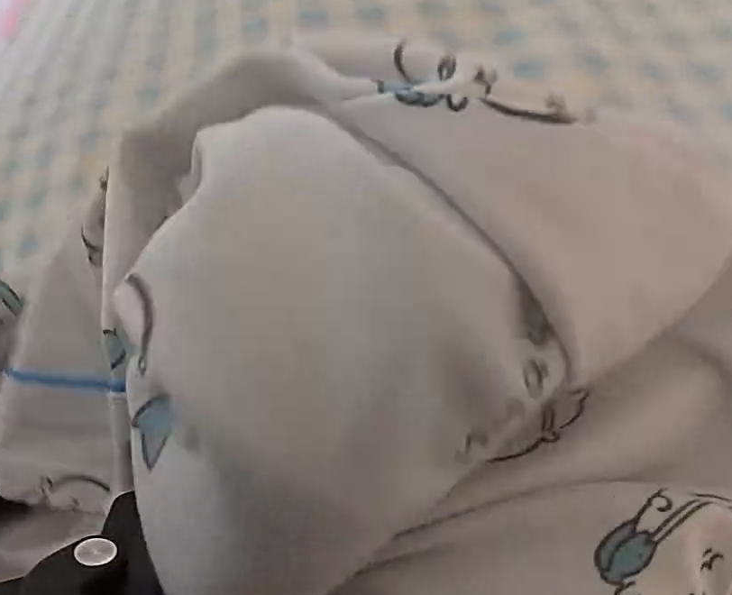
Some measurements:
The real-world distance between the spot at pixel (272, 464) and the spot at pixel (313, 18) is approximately 0.270 m.
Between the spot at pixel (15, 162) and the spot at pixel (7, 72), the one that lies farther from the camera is the spot at pixel (7, 72).
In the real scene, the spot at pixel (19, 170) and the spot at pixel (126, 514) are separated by 0.256 m, point to point.
